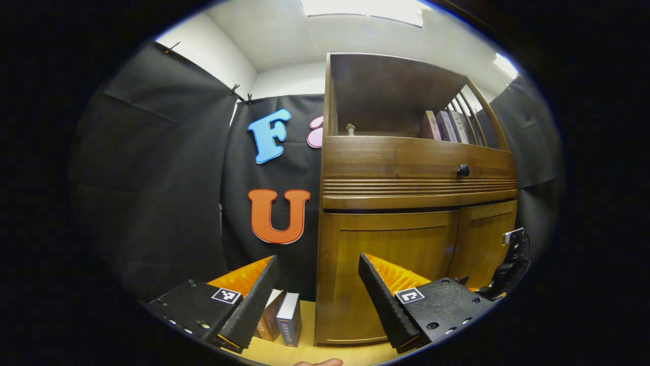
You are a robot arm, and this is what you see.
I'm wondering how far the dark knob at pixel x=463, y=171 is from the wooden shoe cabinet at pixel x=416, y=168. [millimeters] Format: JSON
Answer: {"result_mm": 103}
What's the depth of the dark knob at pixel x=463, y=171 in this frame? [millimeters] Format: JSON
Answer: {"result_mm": 216}
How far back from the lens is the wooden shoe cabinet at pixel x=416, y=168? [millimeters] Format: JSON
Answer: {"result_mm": 245}
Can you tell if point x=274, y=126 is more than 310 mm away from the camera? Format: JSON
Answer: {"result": true}
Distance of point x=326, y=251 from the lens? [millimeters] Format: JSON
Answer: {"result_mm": 240}
